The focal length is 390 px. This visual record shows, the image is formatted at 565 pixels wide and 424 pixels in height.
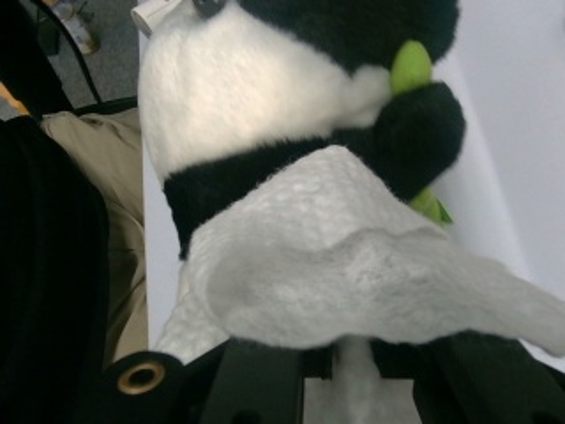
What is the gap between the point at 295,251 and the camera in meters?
0.076

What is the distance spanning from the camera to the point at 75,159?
1.275 ft

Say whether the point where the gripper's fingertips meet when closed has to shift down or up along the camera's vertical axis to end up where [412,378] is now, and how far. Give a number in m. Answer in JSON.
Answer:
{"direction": "down", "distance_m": 0.027}

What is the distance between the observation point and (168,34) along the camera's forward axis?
125 mm

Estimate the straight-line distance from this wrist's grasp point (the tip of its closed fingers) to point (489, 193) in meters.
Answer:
0.178

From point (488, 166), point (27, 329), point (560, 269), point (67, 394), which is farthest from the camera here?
point (67, 394)

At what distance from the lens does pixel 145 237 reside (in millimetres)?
254

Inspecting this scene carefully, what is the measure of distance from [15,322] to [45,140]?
0.573 ft

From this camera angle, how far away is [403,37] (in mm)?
108

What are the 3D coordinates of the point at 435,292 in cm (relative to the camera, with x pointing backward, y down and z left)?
(-6.9, 1.5, -2.8)

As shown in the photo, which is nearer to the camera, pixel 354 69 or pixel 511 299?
pixel 511 299

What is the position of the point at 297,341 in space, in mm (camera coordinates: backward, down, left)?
(-69, 23, -3)

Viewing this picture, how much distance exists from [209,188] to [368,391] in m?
0.065

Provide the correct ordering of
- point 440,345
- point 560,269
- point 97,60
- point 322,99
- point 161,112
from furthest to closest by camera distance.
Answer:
point 97,60 > point 560,269 > point 161,112 > point 322,99 > point 440,345

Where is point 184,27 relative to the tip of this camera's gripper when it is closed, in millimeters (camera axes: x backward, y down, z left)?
(-17, -68, 47)

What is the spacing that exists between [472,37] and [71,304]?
1.258ft

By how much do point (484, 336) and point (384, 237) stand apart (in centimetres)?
2.5

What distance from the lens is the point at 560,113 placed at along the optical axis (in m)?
0.255

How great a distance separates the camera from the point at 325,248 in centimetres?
7.5

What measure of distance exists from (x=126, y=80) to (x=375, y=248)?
1.253 m

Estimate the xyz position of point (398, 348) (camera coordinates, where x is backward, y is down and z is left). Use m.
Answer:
(-0.076, 0.028, -0.023)

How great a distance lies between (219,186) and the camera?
0.352 feet

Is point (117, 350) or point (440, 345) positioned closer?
point (440, 345)

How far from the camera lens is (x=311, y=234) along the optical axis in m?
0.077

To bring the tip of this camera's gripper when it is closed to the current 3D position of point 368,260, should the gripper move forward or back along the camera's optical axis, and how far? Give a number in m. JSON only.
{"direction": "back", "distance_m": 0.039}

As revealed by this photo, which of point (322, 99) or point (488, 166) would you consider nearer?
point (322, 99)

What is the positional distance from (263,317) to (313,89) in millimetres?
64
